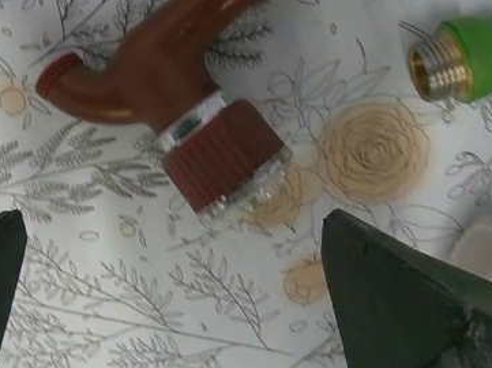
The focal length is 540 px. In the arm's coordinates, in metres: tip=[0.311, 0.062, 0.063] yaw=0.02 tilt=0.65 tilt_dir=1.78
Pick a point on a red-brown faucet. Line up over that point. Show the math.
Red-brown faucet: at (225, 158)
Where the gripper would land: (182, 198)
Offset right in the picture: about 0.013 m
Offset up in the picture: about 0.015 m
Picture right, in the arm's axes = (cos(yaw), sin(yaw)) = (cos(0.02), sin(0.02)) = (1.000, 0.020)
Picture up, in the arm's axes = (-sin(yaw), cos(yaw)) = (-0.020, 1.000)
Move = offset right * picture right + offset up * picture up = 0.013 * (1.000, 0.020) + 0.015 * (-0.020, 1.000) = (0.013, 0.015) m
Goal = tip + move = (0.311, 0.062) + (0.013, 0.015) = (0.324, 0.077) m
Length of the move = sqrt(0.013^2 + 0.015^2) = 0.01985 m
Lined up to begin with (within 0.02 m)? 0.01985 < 0.02, so yes
